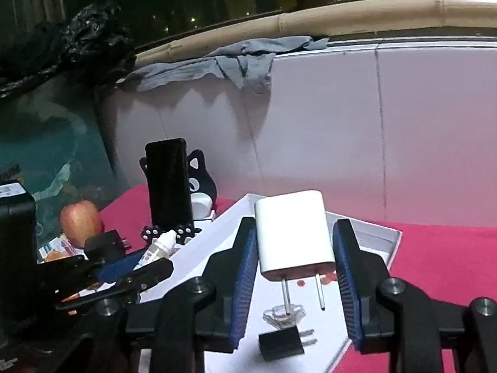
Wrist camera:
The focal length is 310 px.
Judging by the image, how wide do you think the white plug adapter is? [mm] It measures about 26 mm.
The white plug adapter and the small black plug: which is further from the camera? The small black plug, by depth.
Distance of the white plug adapter at (293, 238) relative to the small black plug at (280, 345)? [mm] 229 mm or so.
